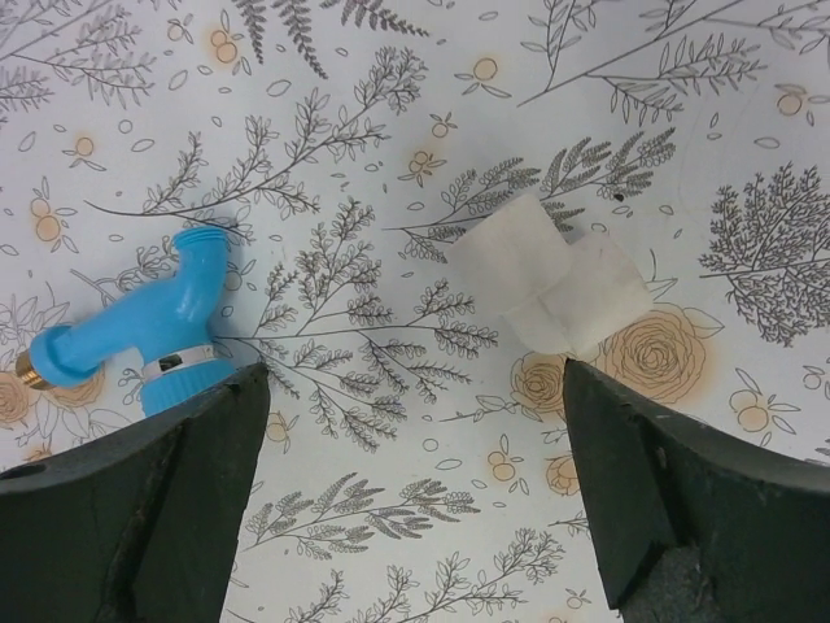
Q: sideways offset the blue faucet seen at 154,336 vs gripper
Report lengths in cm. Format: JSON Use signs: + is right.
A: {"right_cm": -10.4}
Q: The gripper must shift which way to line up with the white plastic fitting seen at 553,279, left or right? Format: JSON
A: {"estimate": "right"}
